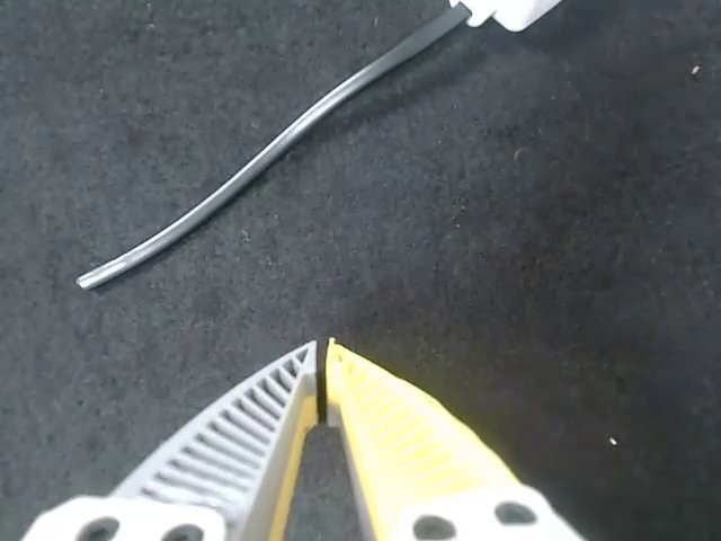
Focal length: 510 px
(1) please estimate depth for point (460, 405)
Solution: 0.133 m
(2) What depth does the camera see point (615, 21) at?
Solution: 0.142 m
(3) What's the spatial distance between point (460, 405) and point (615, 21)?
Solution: 0.113 m
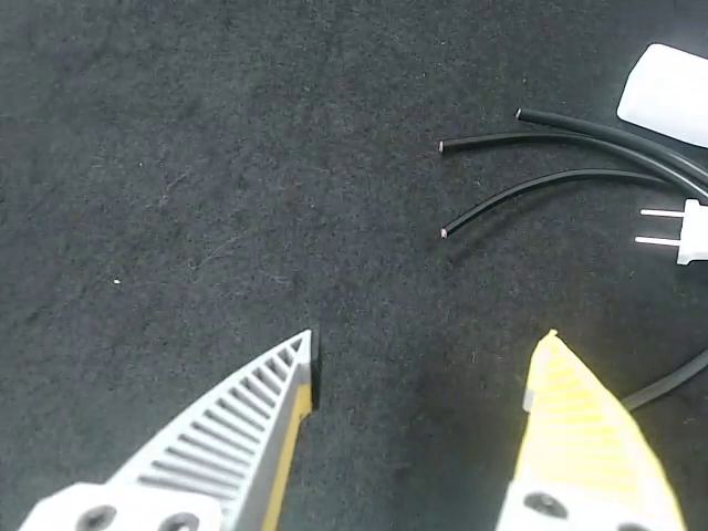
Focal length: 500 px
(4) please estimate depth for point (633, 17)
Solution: 0.241 m
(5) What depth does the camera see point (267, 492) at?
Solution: 0.091 m
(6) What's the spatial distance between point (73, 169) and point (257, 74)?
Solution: 0.090 m
